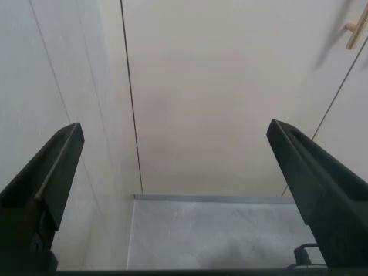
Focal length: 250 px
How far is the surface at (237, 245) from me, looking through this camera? I'd say 29.6 inches.
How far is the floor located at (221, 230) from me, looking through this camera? I'd say 30.6 inches.
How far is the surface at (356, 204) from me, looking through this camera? I'd say 3.1 inches.
